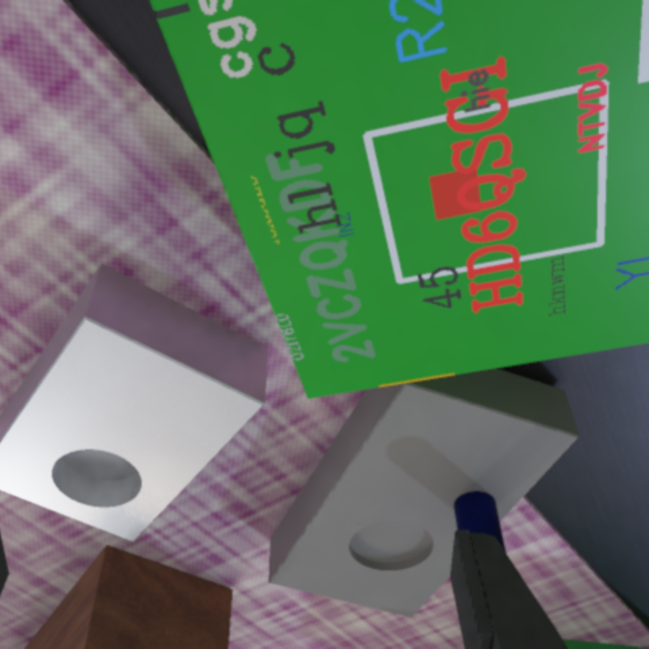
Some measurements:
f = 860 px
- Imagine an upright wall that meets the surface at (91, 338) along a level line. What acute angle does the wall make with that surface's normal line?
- ~0°
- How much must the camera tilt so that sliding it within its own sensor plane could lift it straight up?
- ~50°
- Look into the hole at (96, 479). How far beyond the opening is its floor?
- ~0.4 inches
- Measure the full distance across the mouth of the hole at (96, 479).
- ~1.0 inches
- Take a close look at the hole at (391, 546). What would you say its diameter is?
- ~1.0 inches
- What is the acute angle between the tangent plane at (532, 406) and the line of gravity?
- ~0°
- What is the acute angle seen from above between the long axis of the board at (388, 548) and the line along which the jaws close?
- ~68°
